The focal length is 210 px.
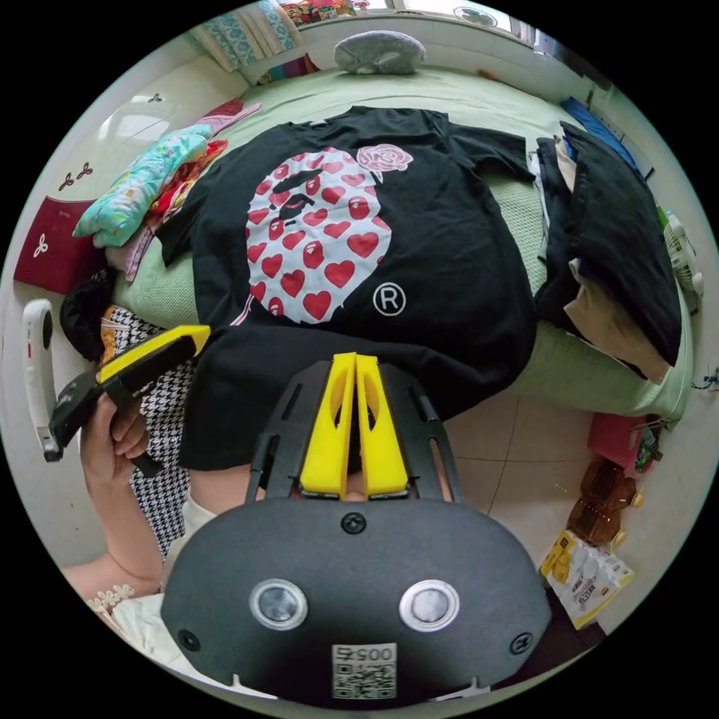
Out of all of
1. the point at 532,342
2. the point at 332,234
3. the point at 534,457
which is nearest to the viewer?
the point at 532,342

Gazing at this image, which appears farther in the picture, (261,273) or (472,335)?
(261,273)

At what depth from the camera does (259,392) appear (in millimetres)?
206

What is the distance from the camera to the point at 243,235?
27.3 cm

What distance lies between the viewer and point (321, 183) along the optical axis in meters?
0.25

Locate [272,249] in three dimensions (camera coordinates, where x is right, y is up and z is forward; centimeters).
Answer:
(-13.2, 17.1, 26.9)

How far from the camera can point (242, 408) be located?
209mm

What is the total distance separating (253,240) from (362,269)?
0.20 metres

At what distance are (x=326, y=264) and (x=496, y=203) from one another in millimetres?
256

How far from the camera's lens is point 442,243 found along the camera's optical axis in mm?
221

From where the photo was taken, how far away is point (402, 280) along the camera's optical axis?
23.1 cm

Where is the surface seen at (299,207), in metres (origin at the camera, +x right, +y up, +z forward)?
(-0.097, 0.248, 0.267)

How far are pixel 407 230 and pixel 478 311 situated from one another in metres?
0.14

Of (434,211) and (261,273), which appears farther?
(261,273)

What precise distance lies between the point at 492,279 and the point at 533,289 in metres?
0.06

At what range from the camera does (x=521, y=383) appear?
239mm

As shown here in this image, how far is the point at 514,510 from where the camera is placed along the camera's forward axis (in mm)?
553

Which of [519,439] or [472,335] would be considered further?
[519,439]

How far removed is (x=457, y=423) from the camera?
639mm

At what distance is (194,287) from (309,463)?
398mm

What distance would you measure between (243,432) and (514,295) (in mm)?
354

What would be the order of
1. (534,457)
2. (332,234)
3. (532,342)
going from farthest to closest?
(534,457)
(332,234)
(532,342)

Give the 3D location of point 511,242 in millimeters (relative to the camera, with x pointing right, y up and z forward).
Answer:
(188, 153, 195)
